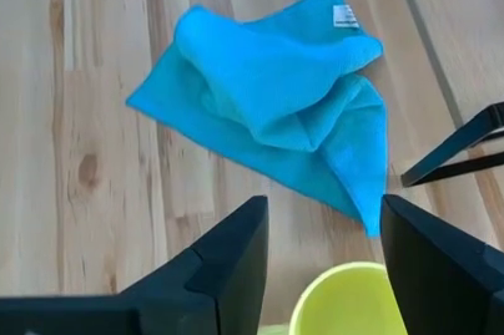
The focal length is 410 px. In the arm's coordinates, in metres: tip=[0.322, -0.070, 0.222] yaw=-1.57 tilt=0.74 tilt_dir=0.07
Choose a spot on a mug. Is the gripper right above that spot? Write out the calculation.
Mug: at (352, 316)
Where the gripper would land: (323, 272)
Error right in the picture ≈ 0.018 m
Error up in the picture ≈ -0.032 m
Picture right, in the arm's axes = (cos(yaw), sin(yaw)) = (cos(-1.57), sin(-1.57)) = (0.001, -1.000)
Picture up, in the arm's axes = (-sin(yaw), cos(yaw)) = (1.000, 0.001)
Move = error right × picture right + error up × picture up = 0.018 × (0.001, -1.000) + (-0.032) × (1.000, 0.001) = (-0.032, -0.018) m
New position = tip + move = (0.322, -0.070) + (-0.032, -0.018) = (0.290, -0.088) m
Distance to move = √((-0.032)² + (-0.018)²) = 0.037 m
Lined up (within 0.02 m)? 0.037 ≥ 0.02, so no
